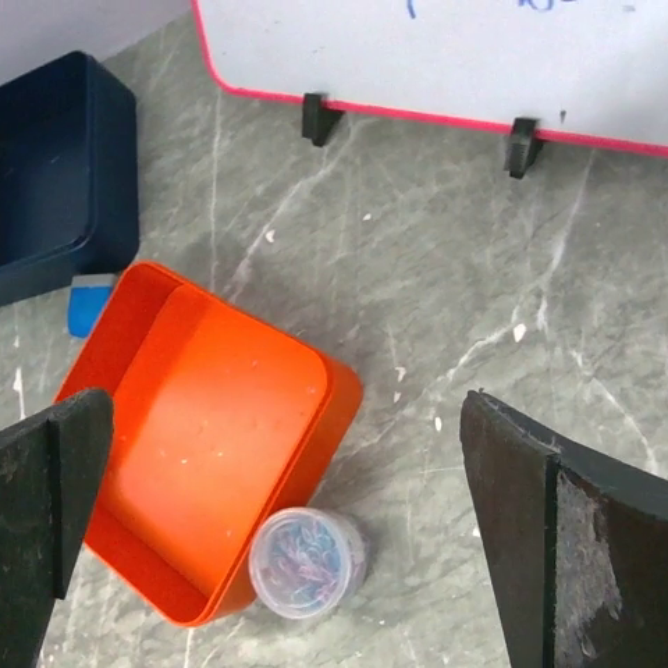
1. If you pull the blue eraser toward the centre of the photo, on which side of it are you, right or left?
Right.
2. In a left-right flipped copy of this image, is the gripper to the left or right of the blue eraser?
Left.
